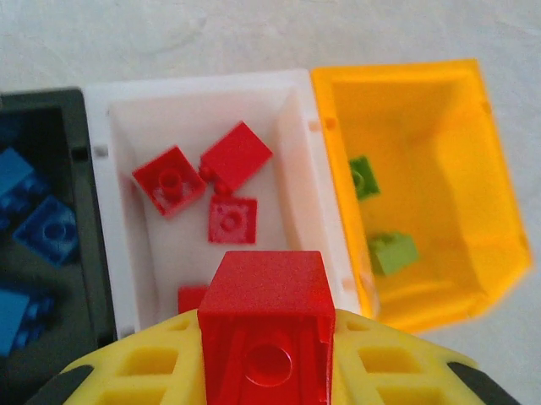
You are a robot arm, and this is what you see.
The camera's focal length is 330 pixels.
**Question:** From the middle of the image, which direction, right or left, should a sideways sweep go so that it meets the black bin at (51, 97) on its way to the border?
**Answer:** Left.

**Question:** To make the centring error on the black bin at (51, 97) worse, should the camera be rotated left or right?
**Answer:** Right.

